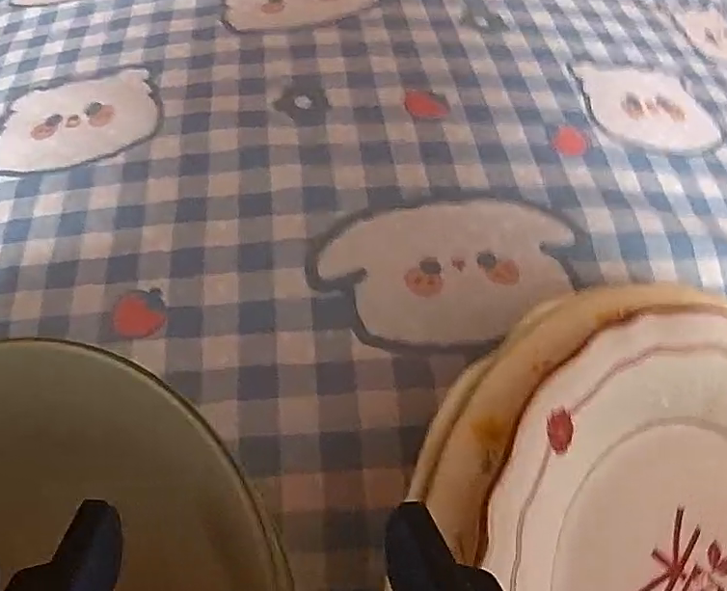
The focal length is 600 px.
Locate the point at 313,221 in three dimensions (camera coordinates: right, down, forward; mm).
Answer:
(-21, -32, 256)

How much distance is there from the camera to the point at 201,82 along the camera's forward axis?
0.303 m

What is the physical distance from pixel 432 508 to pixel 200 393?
0.329 feet

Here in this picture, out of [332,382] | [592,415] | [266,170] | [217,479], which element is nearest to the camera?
[217,479]

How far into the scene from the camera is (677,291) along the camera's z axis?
0.657ft

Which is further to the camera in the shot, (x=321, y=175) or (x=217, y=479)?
(x=321, y=175)

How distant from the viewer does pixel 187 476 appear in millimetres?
105

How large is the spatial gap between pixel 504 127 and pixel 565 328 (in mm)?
144

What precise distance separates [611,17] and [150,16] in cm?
31.6

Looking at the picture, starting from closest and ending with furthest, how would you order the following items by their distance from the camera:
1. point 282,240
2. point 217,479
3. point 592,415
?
point 217,479, point 592,415, point 282,240

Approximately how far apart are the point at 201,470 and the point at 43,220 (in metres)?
0.204

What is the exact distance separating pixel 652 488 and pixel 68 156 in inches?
11.78

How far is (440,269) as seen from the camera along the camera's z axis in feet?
0.810

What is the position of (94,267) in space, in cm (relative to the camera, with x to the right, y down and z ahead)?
(-11.5, -1.4, 23.9)

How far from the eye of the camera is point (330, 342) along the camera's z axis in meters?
0.227

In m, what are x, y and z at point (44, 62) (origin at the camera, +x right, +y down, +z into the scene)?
(-0.192, -0.155, 0.317)

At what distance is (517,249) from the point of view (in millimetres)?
256

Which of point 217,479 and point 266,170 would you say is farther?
point 266,170

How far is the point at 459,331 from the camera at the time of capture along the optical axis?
233 millimetres

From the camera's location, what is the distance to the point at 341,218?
0.845 ft

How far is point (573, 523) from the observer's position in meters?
0.168

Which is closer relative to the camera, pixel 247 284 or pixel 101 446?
pixel 101 446

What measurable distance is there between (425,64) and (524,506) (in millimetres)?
250
